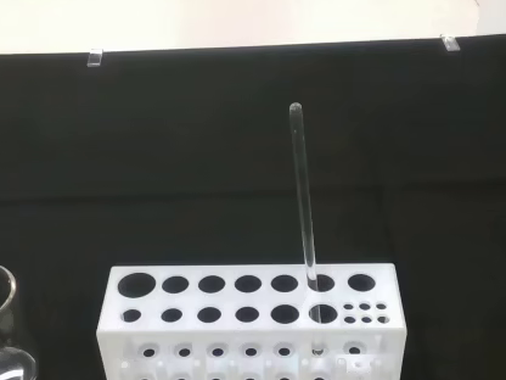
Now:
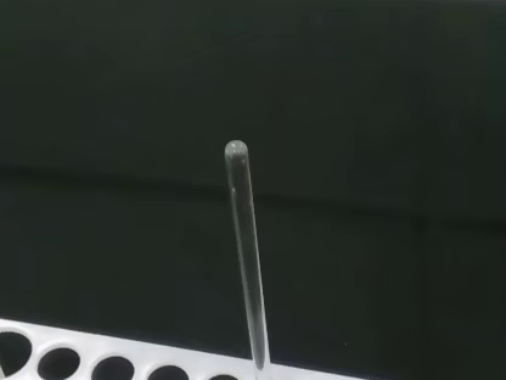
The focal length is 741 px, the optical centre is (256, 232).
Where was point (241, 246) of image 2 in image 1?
[298, 167]
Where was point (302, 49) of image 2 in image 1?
[265, 92]
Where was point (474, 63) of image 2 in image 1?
[392, 86]
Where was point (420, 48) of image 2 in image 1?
[351, 80]
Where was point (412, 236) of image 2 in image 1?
[375, 201]
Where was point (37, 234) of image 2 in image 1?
[108, 237]
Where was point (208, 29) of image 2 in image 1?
[191, 87]
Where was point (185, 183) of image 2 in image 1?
[205, 190]
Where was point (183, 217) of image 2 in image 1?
[210, 212]
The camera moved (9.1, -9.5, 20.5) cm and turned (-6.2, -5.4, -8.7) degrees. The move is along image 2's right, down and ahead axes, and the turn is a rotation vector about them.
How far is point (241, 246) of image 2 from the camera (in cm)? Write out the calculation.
In image 1: (298, 167)
Lens distortion: small
Without the rotation = (298, 167) rotated by (6.2, 5.4, 8.7) degrees = (385, 97)
Disparity in y = 97 − 246 = -149 px
Pixels from centre = 97 − 232 = -135 px
Depth = (focal length × move down − pixels from centre × move ahead) ÷ disparity = (741 × (-9.5) − (-135) × 20.5) ÷ (-149) = (-7039.5 − (-2767.5)) ÷ (-149) = -4272 ÷ (-149) = 28.7 cm
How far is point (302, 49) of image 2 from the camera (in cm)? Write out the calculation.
In image 1: (265, 92)
Lens distortion: small
Without the rotation = (265, 92) rotated by (6.2, 5.4, 8.7) degrees = (364, 14)
Disparity in x = 364 − 302 = 62 px
Pixels from centre = 364 − 256 = 108 px
Depth = (focal length × move right − pixels from centre × move ahead) ÷ disparity = (741 × 9.1 − 108 × 20.5) ÷ 62 = (6743.1 − 2214) ÷ 62 = 4529.1 ÷ 62 = 73.1 cm
